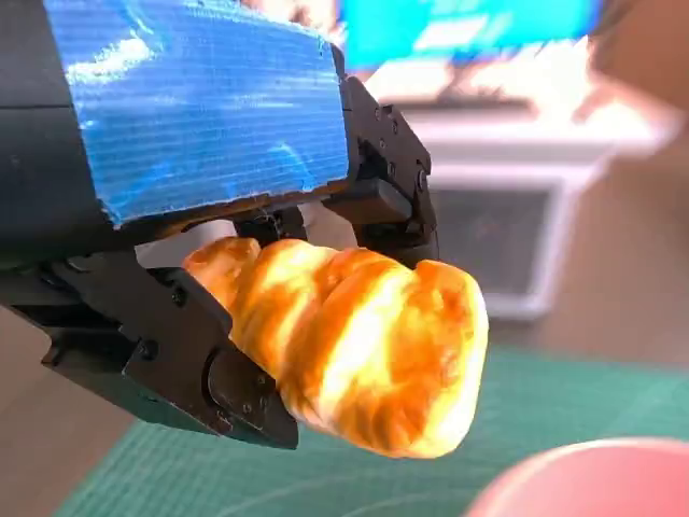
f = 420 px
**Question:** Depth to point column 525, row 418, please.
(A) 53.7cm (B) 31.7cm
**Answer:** (B)

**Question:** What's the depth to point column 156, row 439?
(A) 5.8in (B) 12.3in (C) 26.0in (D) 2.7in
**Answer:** (B)

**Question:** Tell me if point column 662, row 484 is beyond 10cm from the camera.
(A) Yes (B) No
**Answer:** (A)

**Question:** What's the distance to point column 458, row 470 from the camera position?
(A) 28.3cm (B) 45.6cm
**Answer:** (A)

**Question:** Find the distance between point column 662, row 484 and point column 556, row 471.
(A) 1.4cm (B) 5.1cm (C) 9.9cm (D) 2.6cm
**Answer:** (B)

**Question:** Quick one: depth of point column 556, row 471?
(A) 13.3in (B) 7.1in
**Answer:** (B)

